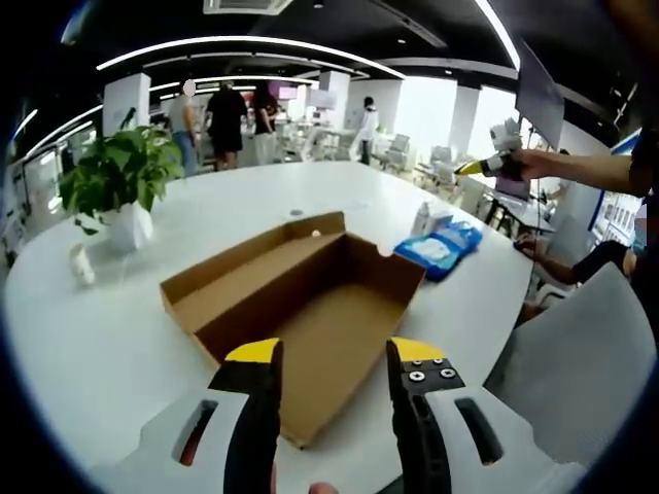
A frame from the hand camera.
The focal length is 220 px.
Q1. What's the distance to the shoe box at pixel (309, 309) from the camera position (metres)? Reply in plain English.
A1. Roughly 0.334 m from the viewpoint.

Q2. Now find how far the blue wipes pack at pixel (441, 247) is from the shoe box at pixel (309, 309). Measure in metres. Reply in plain English.
A2. I'd say 0.343 m.

Q3. Which is at less depth: the point at (332, 92) or the blue wipes pack at pixel (441, 247)? Reply in plain English.
A3. It looks like the blue wipes pack at pixel (441, 247) is nearer.

Q4. Quick one: the point at (426, 390) or the point at (322, 60), which is farther out from the camera? Reply in plain English.
A4. It would be the point at (322, 60).

Q5. If you stretched a string from the point at (297, 155) straight to the point at (333, 197), how long would it be (metres)? Reply in plain English.
A5. Roughly 2.612 m in a straight line.

Q6. Next: the point at (297, 155) or the point at (189, 203), which is closer to the camera? Reply in plain English.
A6. The point at (189, 203), I think.

Q7. From where this photo was taken, how far away is the point at (333, 197) (metres)? Reply in plain English.
A7. About 0.754 m from the camera.

